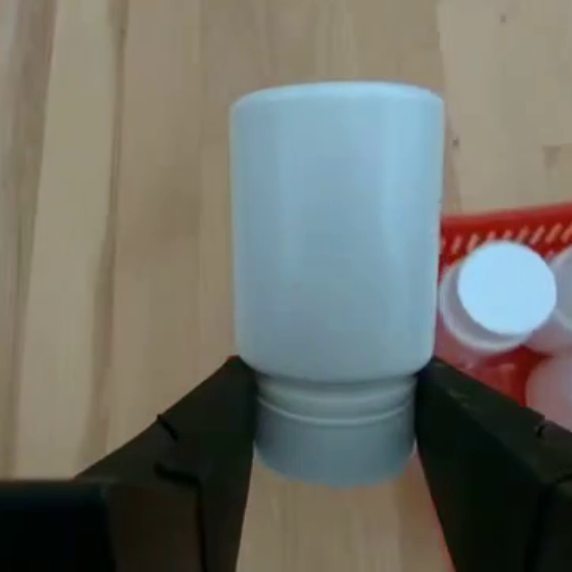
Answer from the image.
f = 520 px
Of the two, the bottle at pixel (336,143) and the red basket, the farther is the red basket.
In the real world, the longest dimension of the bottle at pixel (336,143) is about seven centimetres.
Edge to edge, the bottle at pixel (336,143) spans four centimetres.
